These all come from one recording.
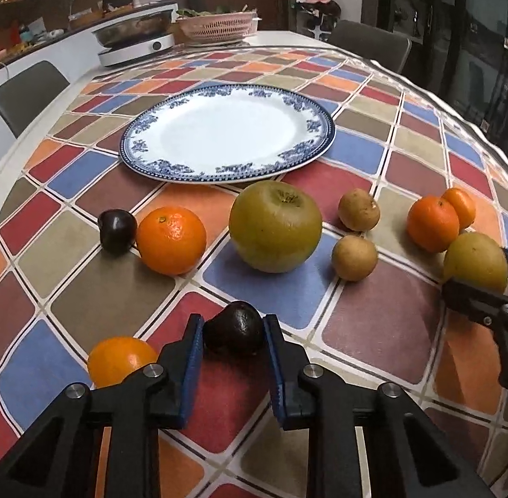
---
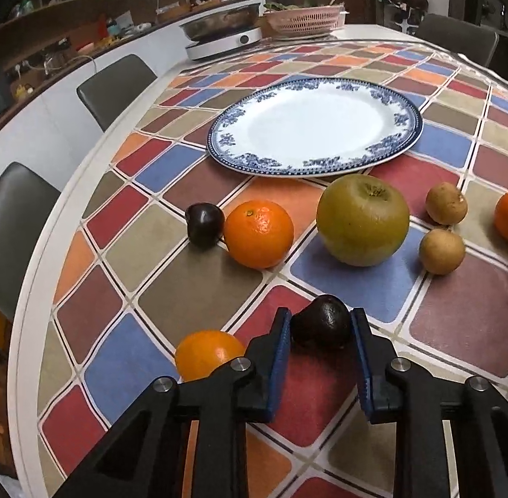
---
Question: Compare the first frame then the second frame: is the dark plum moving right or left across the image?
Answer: Right

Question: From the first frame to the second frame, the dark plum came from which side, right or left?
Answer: Left

